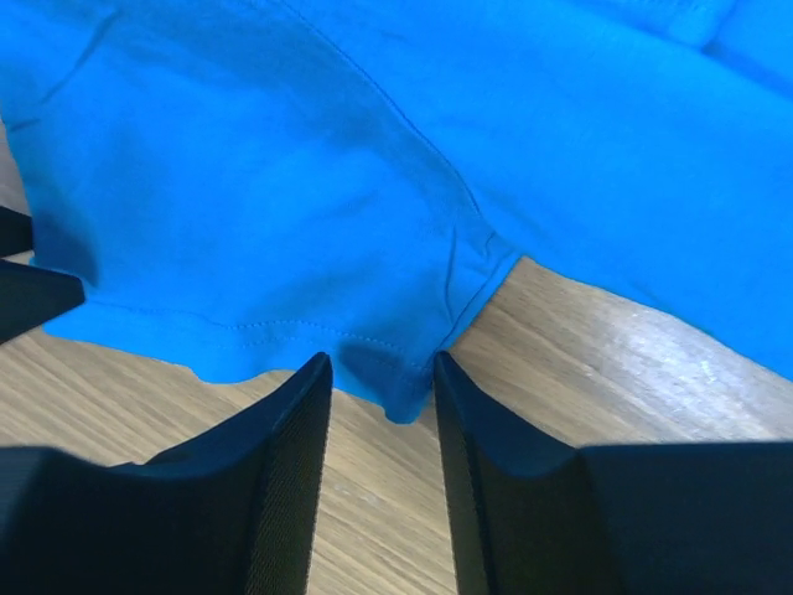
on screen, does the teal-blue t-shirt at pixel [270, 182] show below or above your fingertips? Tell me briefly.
In the picture, the teal-blue t-shirt at pixel [270, 182] is above the fingertips.
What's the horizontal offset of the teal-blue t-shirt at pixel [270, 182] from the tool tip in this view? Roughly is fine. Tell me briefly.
Roughly 3 cm to the left for the teal-blue t-shirt.
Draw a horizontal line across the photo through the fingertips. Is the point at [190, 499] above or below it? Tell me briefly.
The point at [190, 499] appears below the fingertips in the photo.
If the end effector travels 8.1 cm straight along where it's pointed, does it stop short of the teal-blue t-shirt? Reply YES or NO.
NO
